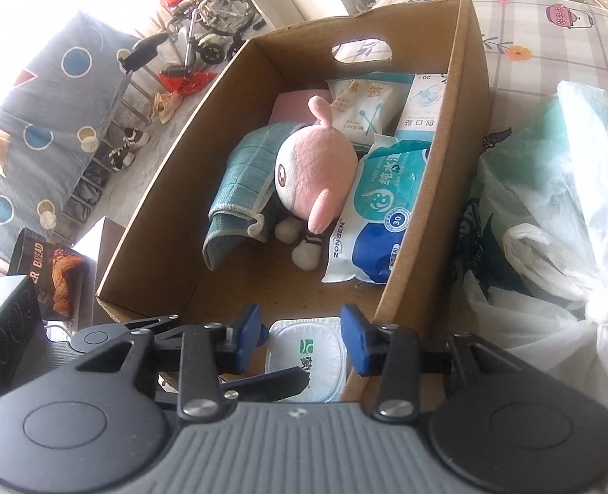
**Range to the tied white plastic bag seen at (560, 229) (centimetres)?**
Approximately 14.9 cm.

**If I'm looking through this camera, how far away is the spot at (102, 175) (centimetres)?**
Approximately 218.7 cm.

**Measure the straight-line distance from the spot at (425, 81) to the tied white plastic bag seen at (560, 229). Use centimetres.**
Approximately 26.9 cm.

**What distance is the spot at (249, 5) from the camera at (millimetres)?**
Approximately 1660 mm.

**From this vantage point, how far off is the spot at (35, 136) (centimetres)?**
Approximately 165.5 cm.

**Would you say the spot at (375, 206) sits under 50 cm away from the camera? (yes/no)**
Yes.

